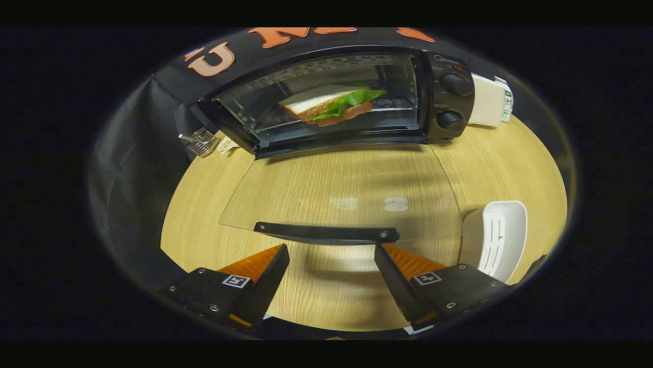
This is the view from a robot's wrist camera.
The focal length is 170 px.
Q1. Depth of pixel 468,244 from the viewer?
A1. 13.5cm

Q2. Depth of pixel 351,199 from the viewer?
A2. 22.6cm

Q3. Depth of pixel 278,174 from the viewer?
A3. 30.3cm

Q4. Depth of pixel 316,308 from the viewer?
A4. 16.4cm

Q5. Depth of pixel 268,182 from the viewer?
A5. 30.0cm

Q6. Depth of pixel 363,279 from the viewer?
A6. 16.6cm

